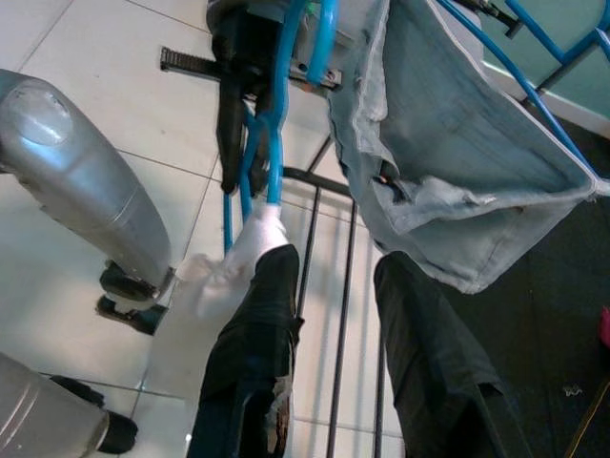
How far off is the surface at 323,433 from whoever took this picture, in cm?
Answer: It's 80.1 centimetres away.
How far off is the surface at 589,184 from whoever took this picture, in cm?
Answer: It's 30.2 centimetres away.
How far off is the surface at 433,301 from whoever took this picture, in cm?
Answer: It's 7.8 centimetres away.
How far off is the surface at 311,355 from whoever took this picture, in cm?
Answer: It's 86.0 centimetres away.
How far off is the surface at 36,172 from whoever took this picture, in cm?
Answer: It's 32.5 centimetres away.
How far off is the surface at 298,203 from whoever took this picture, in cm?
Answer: It's 101.0 centimetres away.
